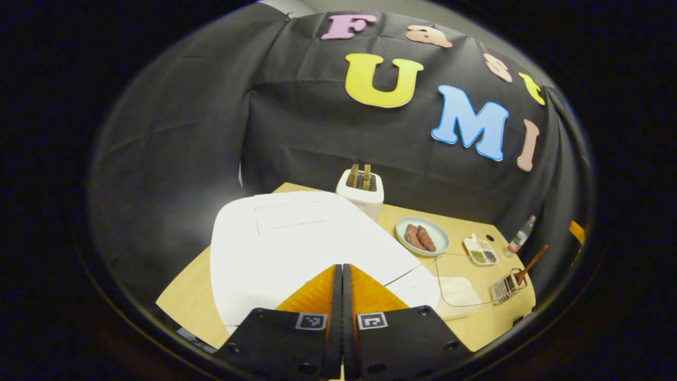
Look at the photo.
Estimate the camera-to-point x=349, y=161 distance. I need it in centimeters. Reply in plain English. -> The depth is 78 cm.
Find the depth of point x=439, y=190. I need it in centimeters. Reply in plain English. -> It's about 71 cm away.
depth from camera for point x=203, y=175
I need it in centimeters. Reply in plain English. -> That's 60 cm.
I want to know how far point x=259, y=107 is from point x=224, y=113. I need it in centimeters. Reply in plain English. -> Roughly 19 cm in a straight line.
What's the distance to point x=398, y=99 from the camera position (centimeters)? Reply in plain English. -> 59 cm from the camera.
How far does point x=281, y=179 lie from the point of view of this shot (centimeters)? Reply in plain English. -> Its depth is about 88 cm.
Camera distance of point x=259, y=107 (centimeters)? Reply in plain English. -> That's 70 cm.
